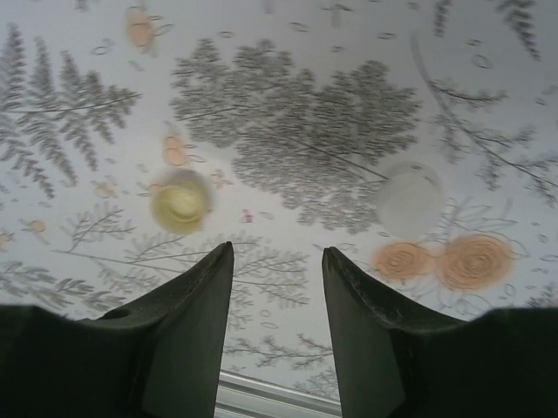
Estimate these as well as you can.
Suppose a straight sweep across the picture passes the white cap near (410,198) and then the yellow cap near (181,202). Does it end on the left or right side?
Left.
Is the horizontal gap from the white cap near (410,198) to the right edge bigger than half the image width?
No.
